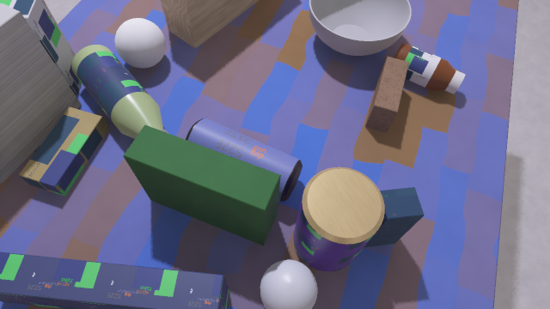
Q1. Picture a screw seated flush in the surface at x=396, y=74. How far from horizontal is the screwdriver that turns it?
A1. 90°

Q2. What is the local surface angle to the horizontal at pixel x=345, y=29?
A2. 0°

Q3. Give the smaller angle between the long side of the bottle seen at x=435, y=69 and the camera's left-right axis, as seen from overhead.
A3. 31°

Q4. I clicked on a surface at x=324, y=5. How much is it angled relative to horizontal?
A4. 55°

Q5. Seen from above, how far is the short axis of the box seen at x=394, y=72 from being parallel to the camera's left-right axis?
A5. 16°

